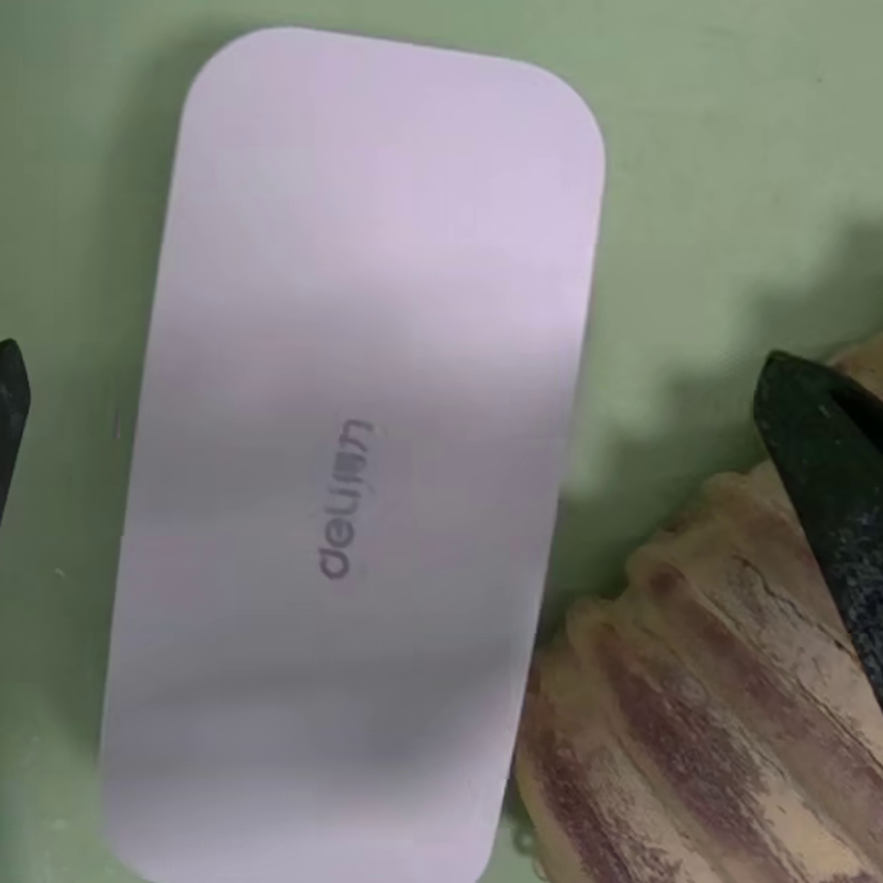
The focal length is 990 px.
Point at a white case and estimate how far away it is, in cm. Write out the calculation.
Pixel: (329, 705)
Opposite edges: (133, 443), (556, 504)
Apparent size = √((556 − 133)² + (504 − 443)²) = 427 px
Real size ≈ 6.2 cm
Depth = focal length × real size / apparent size = 990 × 6.2 / 427 = 14.4 cm
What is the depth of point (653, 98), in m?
0.164
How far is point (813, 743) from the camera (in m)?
0.130
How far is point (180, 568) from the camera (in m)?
0.144
